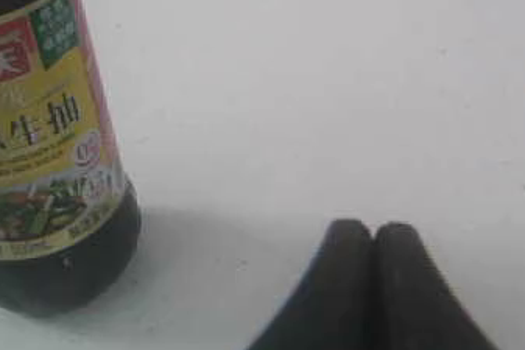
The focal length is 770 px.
- the bottle at (10, 61) sideways correction: Left: 10.3 cm.
- sensor-to-bottle at (10, 61) distance: 22.5 cm.
